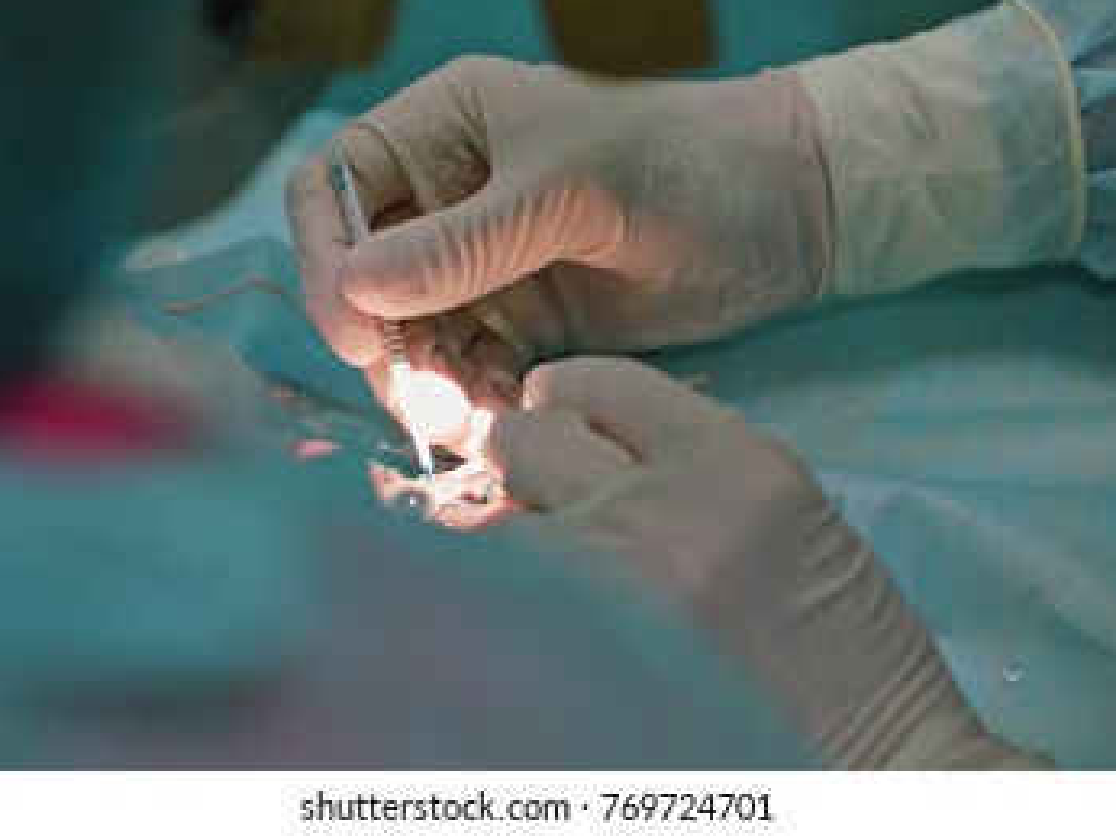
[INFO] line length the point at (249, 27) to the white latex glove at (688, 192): 227mm
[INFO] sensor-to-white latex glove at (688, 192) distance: 708mm
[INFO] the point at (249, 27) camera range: 510mm
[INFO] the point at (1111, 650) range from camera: 662mm
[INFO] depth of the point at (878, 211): 742mm
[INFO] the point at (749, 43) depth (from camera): 734mm
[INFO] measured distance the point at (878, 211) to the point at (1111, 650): 162mm
